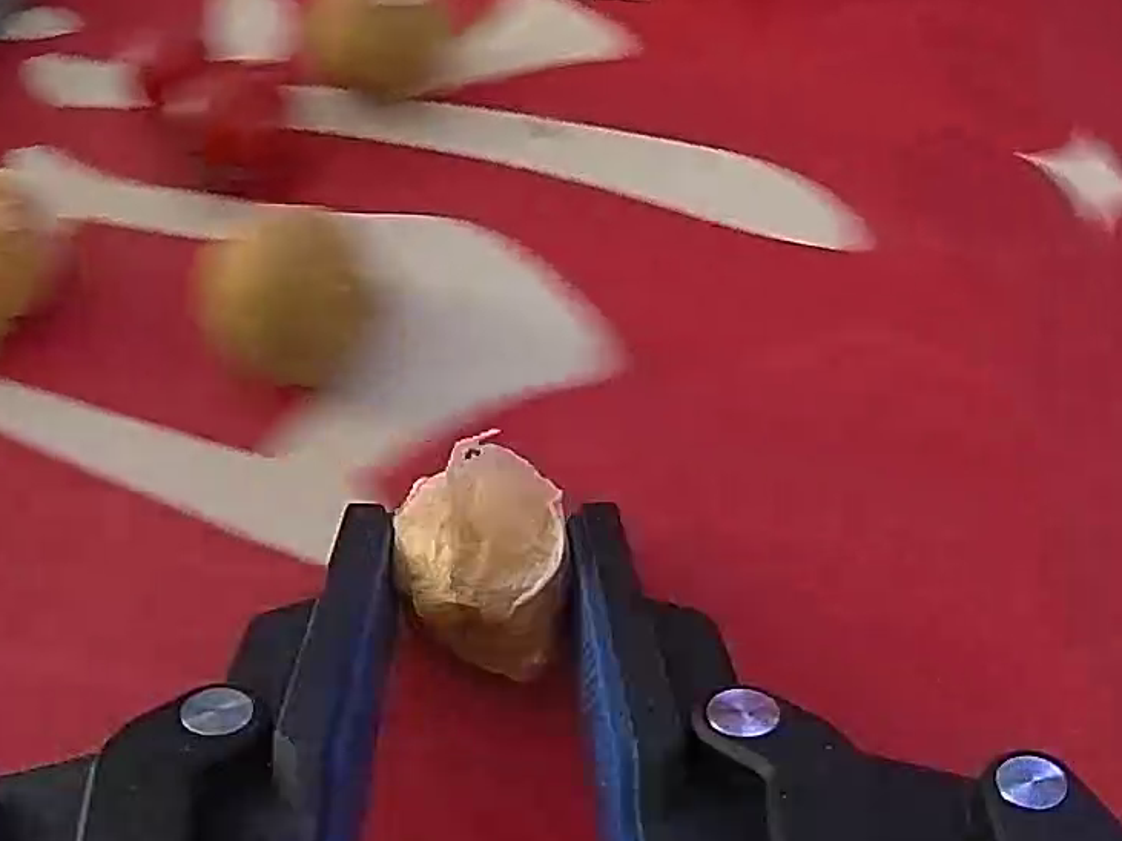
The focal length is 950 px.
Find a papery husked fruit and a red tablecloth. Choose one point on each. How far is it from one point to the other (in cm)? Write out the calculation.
Papery husked fruit: pixel (481, 579), depth ≈ 10.3 cm
Red tablecloth: pixel (1009, 467), depth ≈ 12.8 cm
Gap in the image plane ≈ 8.2 cm
Depth gap = 12.8 - 10.3 = 2.5 cm
Distance = sqrt(gap in the image plane^2 + depth gap^2) = sqrt(8.2^2 + 2.5^2) = 8.6 cm
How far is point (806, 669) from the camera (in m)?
0.116
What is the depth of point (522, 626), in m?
0.105
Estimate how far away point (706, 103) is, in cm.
17.9
